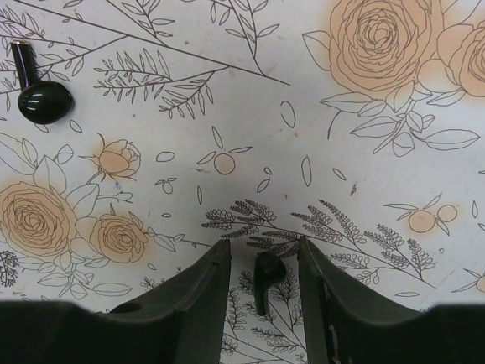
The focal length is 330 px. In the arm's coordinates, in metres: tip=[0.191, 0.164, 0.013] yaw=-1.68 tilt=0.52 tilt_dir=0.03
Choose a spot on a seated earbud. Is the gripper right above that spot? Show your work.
Seated earbud: pixel (45, 101)
Where the gripper would land: (264, 243)
Gap right in the picture ≈ -0.083 m
Gap up in the picture ≈ 0.064 m
Picture right, in the arm's axes = (cos(yaw), sin(yaw)) = (cos(-1.68), sin(-1.68)) = (-0.109, -0.994)
Picture up, in the arm's axes = (-sin(yaw), cos(yaw)) = (0.994, -0.109)
Move = gap right * picture right + gap up * picture up = -0.083 * (-0.109, -0.994) + 0.064 * (0.994, -0.109) = (0.073, 0.076) m
New position = tip + move = (0.191, 0.164) + (0.073, 0.076) = (0.264, 0.240) m
Length of the move = sqrt(0.073^2 + 0.076^2) = 0.105 m
Lined up (within 0.02 m)? 0.105 >= 0.02, so no
